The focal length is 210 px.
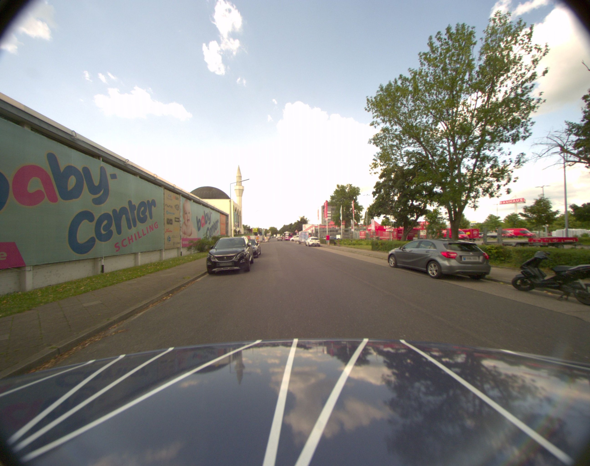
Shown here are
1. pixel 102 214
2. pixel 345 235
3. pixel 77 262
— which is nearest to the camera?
pixel 77 262

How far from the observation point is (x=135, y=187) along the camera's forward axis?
16.1 m

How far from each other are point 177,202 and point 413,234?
1349 inches

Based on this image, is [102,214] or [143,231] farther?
[143,231]

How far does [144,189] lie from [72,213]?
22.2ft

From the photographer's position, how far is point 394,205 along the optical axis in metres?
29.5

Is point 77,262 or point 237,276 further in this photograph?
point 77,262

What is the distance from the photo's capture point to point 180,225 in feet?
78.2

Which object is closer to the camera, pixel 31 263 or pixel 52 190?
pixel 31 263

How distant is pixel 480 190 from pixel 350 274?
1681 cm

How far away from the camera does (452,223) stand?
20046 mm

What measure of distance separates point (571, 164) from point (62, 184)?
30.6 m

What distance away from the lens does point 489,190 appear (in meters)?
17.4

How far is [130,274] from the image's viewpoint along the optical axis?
9.45 metres

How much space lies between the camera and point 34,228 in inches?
363

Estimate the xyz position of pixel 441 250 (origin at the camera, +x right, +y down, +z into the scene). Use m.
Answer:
(5.10, 0.52, 7.26)

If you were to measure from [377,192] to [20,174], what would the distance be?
3032 centimetres

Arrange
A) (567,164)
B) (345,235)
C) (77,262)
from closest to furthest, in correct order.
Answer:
(77,262)
(567,164)
(345,235)

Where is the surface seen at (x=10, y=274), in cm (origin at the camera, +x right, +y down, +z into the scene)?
(-1183, 160, 859)

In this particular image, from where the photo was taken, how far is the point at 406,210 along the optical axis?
25.1 m

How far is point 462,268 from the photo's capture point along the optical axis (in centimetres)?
681

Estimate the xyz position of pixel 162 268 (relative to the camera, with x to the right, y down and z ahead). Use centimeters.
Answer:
(-707, 175, 1096)

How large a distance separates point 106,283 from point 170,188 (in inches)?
623
